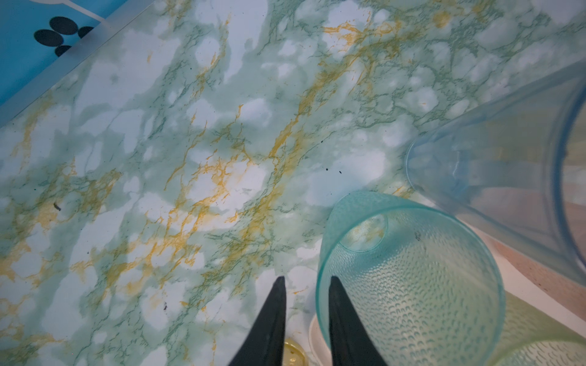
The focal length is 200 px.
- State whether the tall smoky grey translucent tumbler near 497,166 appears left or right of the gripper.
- right
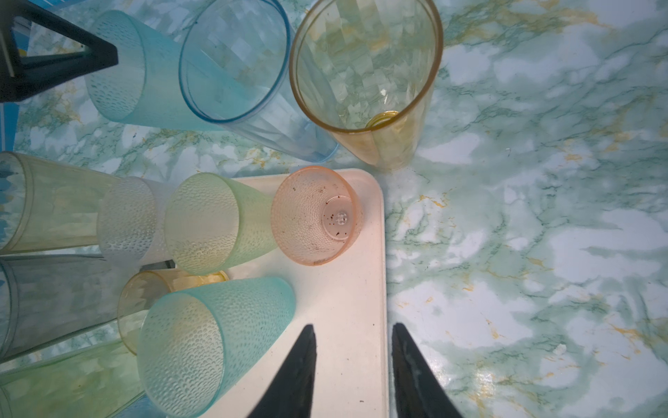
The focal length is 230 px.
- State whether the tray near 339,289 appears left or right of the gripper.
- left
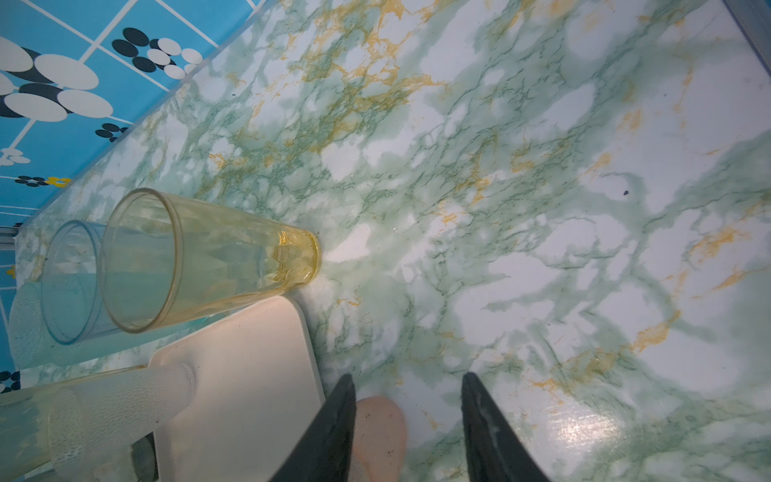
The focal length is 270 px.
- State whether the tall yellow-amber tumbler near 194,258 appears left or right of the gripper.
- left
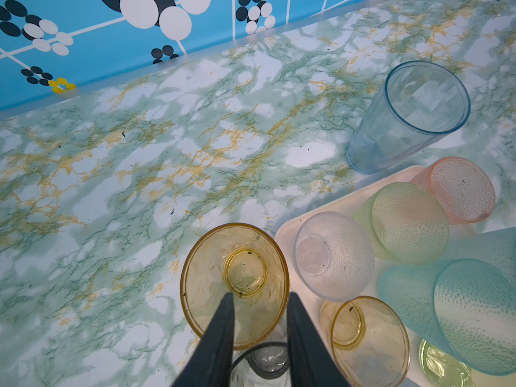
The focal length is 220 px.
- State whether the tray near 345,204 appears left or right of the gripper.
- right
